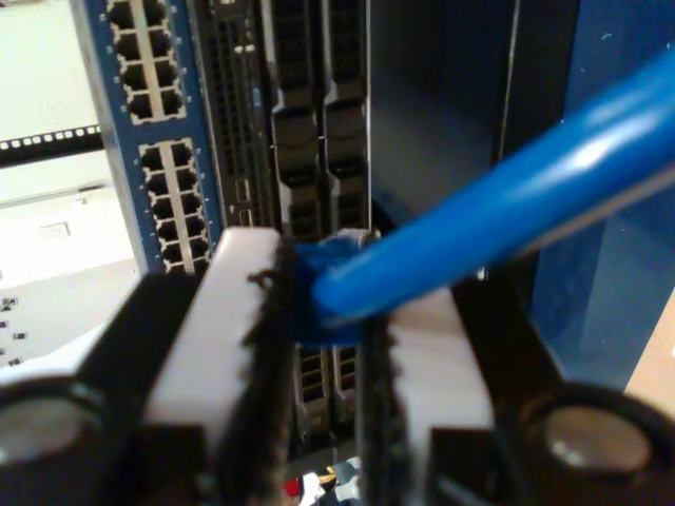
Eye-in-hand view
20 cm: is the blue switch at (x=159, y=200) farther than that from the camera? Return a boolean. True
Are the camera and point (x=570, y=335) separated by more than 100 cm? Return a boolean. False
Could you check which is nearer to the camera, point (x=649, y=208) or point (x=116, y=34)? Point (x=116, y=34).
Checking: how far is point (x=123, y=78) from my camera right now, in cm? 30.5 cm.
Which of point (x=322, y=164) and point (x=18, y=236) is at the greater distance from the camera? Point (x=18, y=236).
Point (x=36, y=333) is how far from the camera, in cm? 351.0 cm.
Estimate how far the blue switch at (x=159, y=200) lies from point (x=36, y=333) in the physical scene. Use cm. 356.9 cm.
